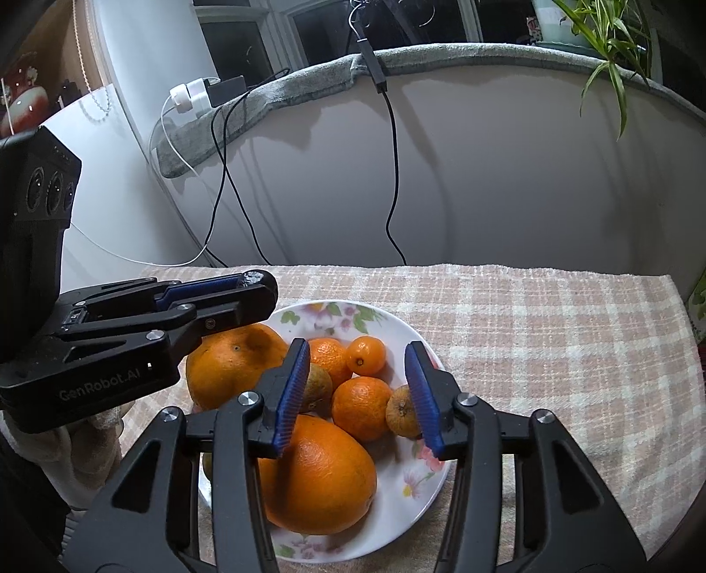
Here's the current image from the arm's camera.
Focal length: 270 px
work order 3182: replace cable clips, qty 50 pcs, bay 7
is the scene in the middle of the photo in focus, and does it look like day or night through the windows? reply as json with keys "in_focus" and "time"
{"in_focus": true, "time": "night"}
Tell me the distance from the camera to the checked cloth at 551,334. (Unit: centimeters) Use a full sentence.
Measured from the camera, the checked cloth at 551,334 is 16 centimetres away.
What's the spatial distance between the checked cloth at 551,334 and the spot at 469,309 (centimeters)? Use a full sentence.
The vector from the checked cloth at 551,334 to the spot at 469,309 has a length of 7 centimetres.
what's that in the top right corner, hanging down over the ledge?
a green leafy plant
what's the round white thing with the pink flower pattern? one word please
plate
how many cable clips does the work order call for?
it calls for 50 pcs of cable clips.
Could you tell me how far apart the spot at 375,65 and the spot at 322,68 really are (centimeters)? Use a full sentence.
A string stretched from the spot at 375,65 to the spot at 322,68 would measure 7 centimetres.
